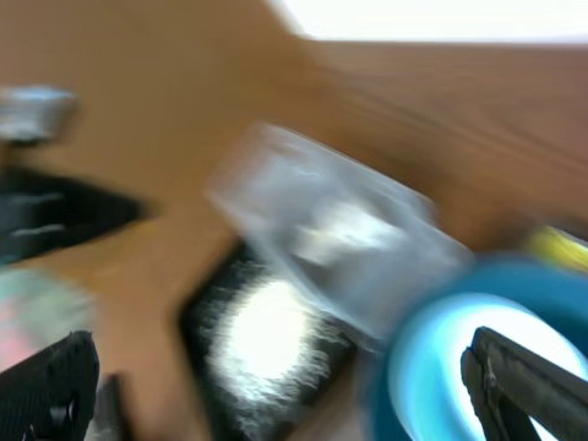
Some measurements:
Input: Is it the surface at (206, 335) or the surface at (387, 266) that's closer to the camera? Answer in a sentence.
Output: Comparing the surface at (206, 335) and the surface at (387, 266), the smaller distance from the camera belongs to the surface at (387, 266).
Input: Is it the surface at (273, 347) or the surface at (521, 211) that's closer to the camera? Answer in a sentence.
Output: Comparing the surface at (273, 347) and the surface at (521, 211), the smaller distance from the camera belongs to the surface at (521, 211).
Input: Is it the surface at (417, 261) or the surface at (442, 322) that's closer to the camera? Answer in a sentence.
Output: Comparing the surface at (417, 261) and the surface at (442, 322), the smaller distance from the camera belongs to the surface at (442, 322).
